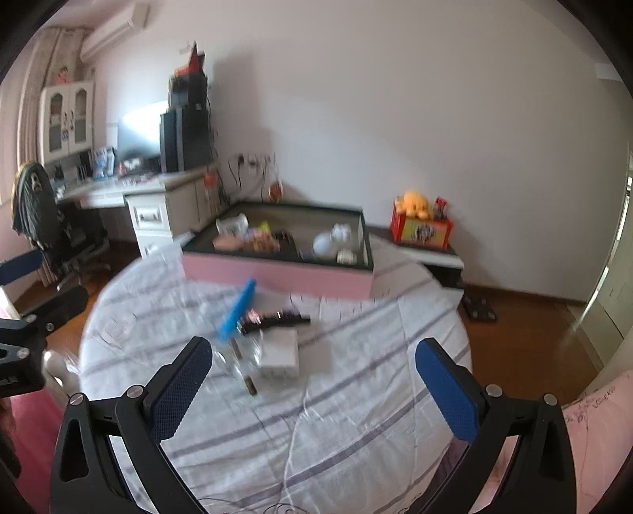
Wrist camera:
Question: Depth estimate for the white block at pixel (279, 354), please.
[A] 4.6 centimeters
[B] 22.3 centimeters
[C] 13.2 centimeters
[D] 7.8 centimeters
Answer: B

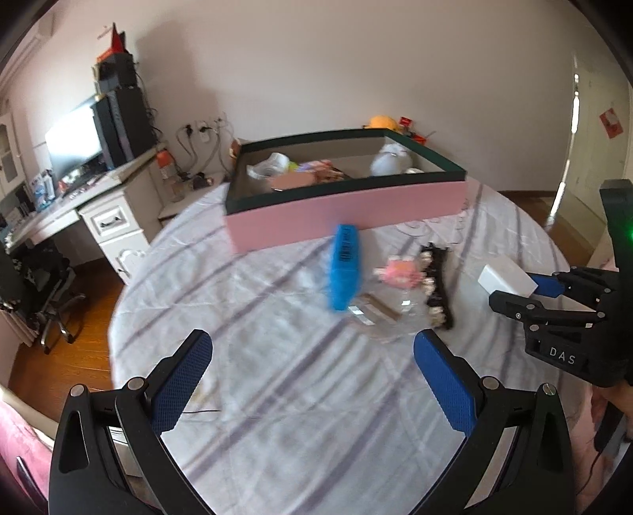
Question: Depth estimate for the black hair clip at pixel (435, 285), please.
[A] 66.5 centimeters
[B] 34.1 centimeters
[C] 17.5 centimeters
Answer: C

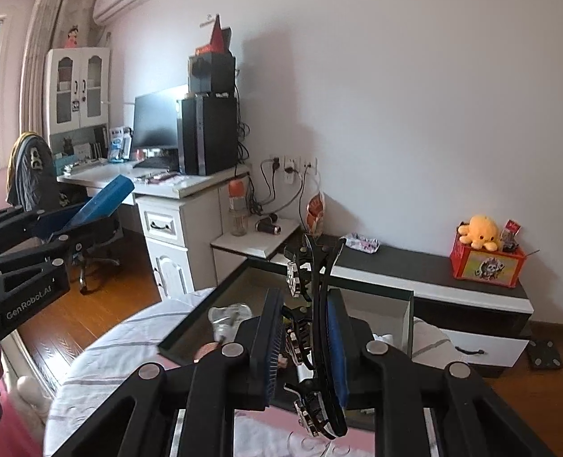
Question: Depth estimate for the orange plush octopus at pixel (479, 231), please.
[A] 145.8 centimeters
[B] 90.1 centimeters
Answer: B

